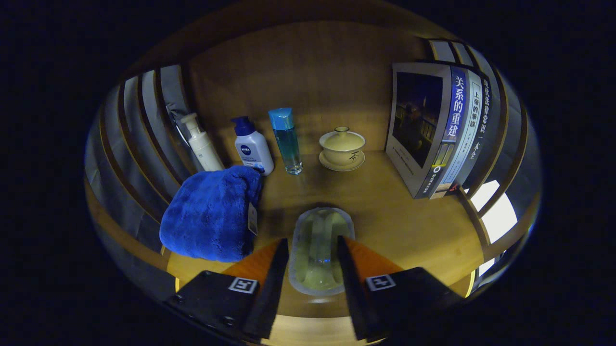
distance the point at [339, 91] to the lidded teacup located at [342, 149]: 13.9 centimetres
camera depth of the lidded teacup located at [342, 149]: 26.0 centimetres
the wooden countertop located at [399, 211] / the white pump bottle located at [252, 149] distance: 28.1 centimetres
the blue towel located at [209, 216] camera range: 16.9 centimetres
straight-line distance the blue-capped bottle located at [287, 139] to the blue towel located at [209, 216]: 18.7 centimetres
